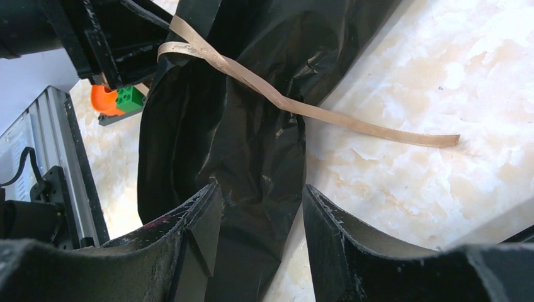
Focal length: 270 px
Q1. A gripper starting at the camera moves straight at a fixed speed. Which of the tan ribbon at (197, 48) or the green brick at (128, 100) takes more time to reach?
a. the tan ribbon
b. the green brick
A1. b

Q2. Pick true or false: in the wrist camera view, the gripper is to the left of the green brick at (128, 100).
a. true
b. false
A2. b

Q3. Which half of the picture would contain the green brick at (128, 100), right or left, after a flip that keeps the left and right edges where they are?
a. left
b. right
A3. a

